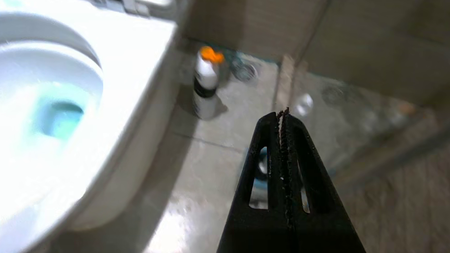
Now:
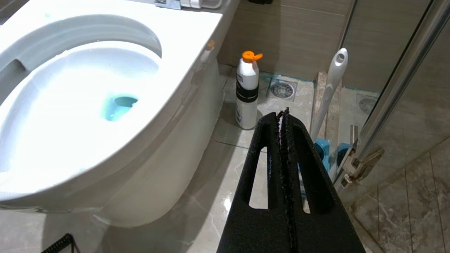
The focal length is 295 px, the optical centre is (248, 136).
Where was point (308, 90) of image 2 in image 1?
[271, 73]
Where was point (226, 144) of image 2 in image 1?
[182, 136]
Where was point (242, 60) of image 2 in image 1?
[201, 58]
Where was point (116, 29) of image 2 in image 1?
[43, 30]
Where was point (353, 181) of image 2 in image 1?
hidden
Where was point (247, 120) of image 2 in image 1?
[205, 112]
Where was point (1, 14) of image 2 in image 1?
out of view
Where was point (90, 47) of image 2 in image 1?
[10, 48]
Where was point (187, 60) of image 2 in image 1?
[134, 93]
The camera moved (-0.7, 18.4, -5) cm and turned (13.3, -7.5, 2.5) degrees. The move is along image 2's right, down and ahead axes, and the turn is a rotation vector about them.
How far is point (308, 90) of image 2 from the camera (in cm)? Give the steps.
Same point in image 1: (271, 73)
Lens distortion: small
Without the rotation = (271, 73) rotated by (-13.3, 7.5, -2.5) degrees = (308, 140)
Disparity in y = 140 - 90 = 50 px
Pixels from centre = 140 - 136 = 4 px
Depth = (focal length * move down - pixels from centre * move ahead) / disparity = (295 * 18.4 - 4 * (-5)) / 50 = (5428 - (-20)) / 50 = 5448 / 50 = 109.0 cm
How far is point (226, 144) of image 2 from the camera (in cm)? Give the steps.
Same point in image 1: (182, 136)
Lens distortion: small
Without the rotation = (182, 136) rotated by (-13.3, 7.5, -2.5) degrees = (222, 207)
Disparity in y = 207 - 144 = 63 px
Pixels from centre = 207 - 136 = 71 px
Depth = (focal length * move down - pixels from centre * move ahead) / disparity = (295 * 18.4 - 71 * (-5)) / 63 = (5428 - (-355)) / 63 = 5783 / 63 = 91.8 cm
